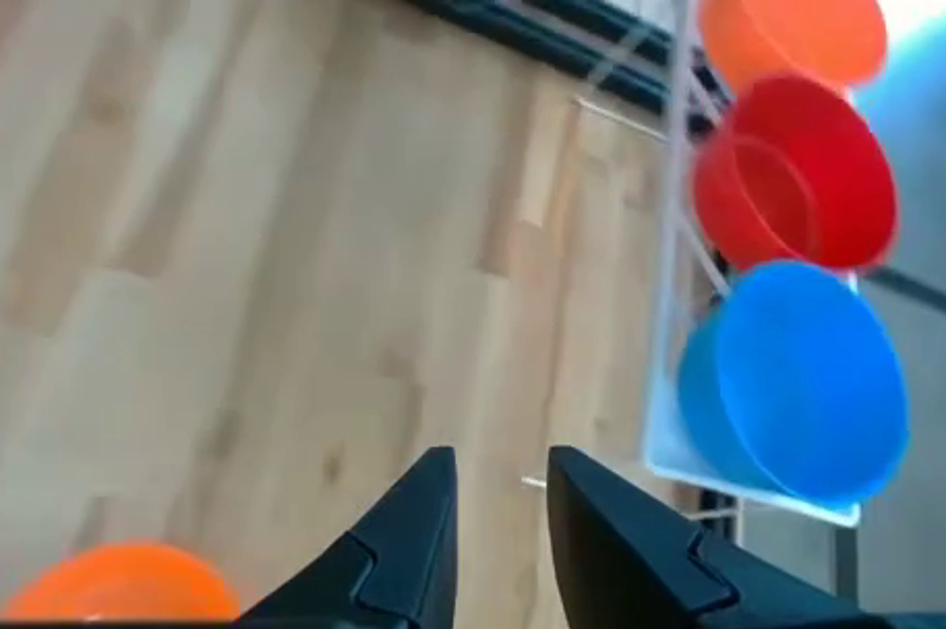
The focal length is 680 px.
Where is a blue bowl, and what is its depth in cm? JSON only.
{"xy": [789, 381], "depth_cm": 36.8}
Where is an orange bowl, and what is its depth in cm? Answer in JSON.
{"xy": [131, 580], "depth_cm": 34.7}
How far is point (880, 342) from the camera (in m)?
0.34
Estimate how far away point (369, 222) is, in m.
0.47
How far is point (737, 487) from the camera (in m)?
0.33
